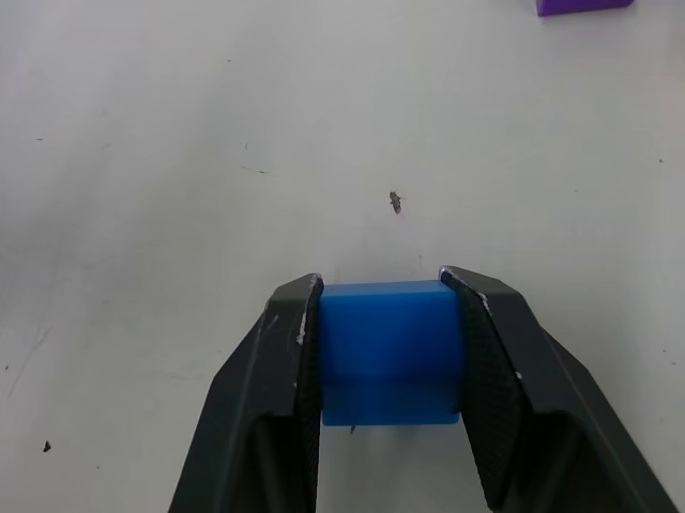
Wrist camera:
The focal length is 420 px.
I'm wondering how far the spot at pixel (305,259) is from the spot at pixel (244,255). (in inches) Reply in plain English.
The estimated distance from the spot at pixel (305,259) to the spot at pixel (244,255) is 0.8 in.
How far is the spot at pixel (305,259) from where the picture was taken? (in inches) Reply in plain English.
The estimated depth of the spot at pixel (305,259) from the camera is 4.8 in.
From where this photo was taken, how far away is the spot at pixel (99,353)? (in inches) Reply in plain English.
The spot at pixel (99,353) lies at roughly 4.9 in from the camera.
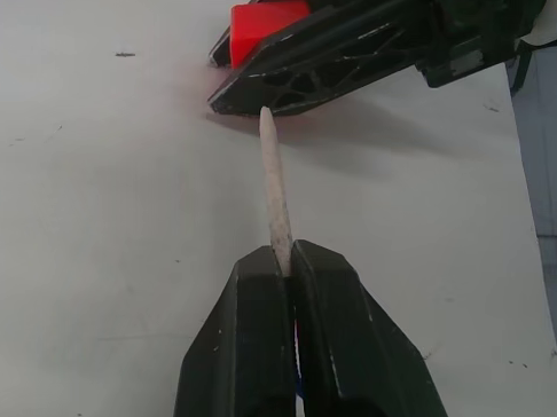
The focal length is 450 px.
I'm wondering how far the spot at pixel (266,28) is from the spot at pixel (310,60). (in inches) Reply in plain English.
The estimated distance from the spot at pixel (266,28) to the spot at pixel (310,60) is 1.0 in.
How far is the spot at pixel (310,60) from where the picture was taken? (in inches) Reply in plain English.
The estimated depth of the spot at pixel (310,60) from the camera is 5.7 in.
From where this photo was taken, how far away is the spot at pixel (512,314)? (in inches) Reply in plain English.
The spot at pixel (512,314) lies at roughly 5.6 in from the camera.
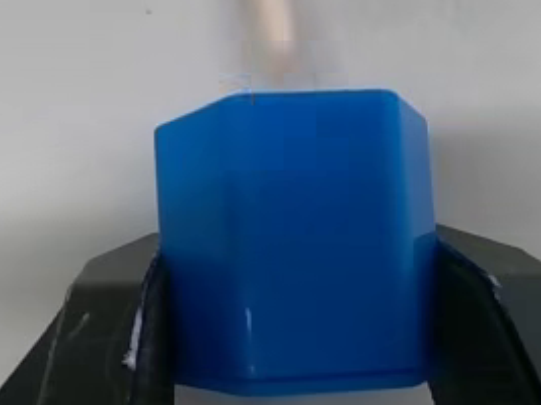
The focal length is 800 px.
I'm wondering how far the spot at pixel (327,229) is from the spot at pixel (69,106). (in inches) Reply in plain English.
The estimated distance from the spot at pixel (327,229) to the spot at pixel (69,106) is 1.6 in.
How far is the spot at pixel (465,327) from where the picture was taken? (in inches) Reply in plain English.
The estimated depth of the spot at pixel (465,327) from the camera is 3.1 in.
From where this photo was taken, how far away is the spot at pixel (327,229)? (in inches) Reply in plain English.
The spot at pixel (327,229) lies at roughly 3.2 in from the camera.
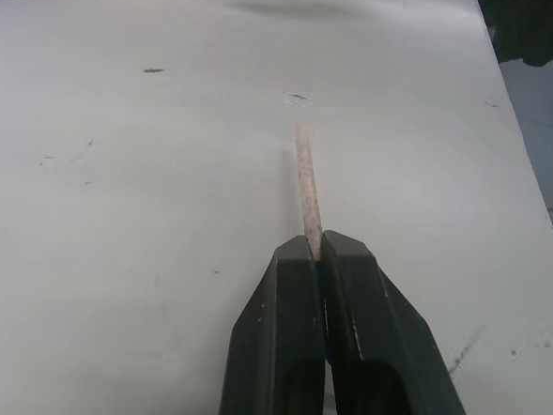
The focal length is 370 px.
I'm wondering how far the spot at pixel (177,68) is from the spot at pixel (335,11). (in inches) Reply in plain English.
The estimated distance from the spot at pixel (177,68) to the spot at pixel (335,11) is 4.3 in.
How far is the spot at pixel (371,16) from where the picture was taken? (in inches) Reply in plain English.
The estimated depth of the spot at pixel (371,16) from the camera is 8.6 in.
From where this photo was taken, how far away is the spot at pixel (482,87)? (in inches) Reply in plain English.
The spot at pixel (482,87) lies at roughly 7.3 in from the camera.
